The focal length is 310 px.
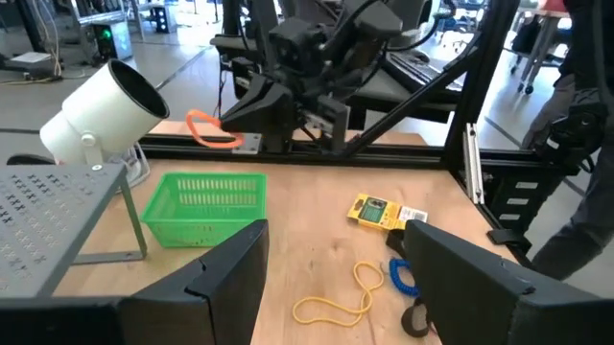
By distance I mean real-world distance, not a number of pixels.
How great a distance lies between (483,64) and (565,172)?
0.331m

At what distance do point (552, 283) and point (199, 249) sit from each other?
413mm

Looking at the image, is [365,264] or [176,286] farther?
[365,264]

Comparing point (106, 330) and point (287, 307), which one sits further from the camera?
point (287, 307)

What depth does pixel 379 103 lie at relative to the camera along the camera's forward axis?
0.852 meters

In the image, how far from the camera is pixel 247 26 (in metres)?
0.955

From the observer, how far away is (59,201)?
0.271 m

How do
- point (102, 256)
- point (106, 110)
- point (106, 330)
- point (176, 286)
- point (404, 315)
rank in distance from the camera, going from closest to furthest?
point (106, 330) → point (176, 286) → point (404, 315) → point (102, 256) → point (106, 110)

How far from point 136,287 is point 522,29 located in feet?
16.666

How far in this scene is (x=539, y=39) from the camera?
135.87 inches

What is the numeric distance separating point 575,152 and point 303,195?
0.566 m

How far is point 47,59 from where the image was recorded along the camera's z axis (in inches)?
136.87

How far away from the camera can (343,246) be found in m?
0.439

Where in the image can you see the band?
(208, 128)

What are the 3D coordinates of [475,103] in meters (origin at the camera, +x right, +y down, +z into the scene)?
(0.301, -0.131, 0.560)

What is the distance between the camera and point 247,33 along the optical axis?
96.2 cm

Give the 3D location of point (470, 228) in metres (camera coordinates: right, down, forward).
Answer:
(0.255, 0.084, 0.490)

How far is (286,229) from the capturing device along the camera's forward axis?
0.461 meters
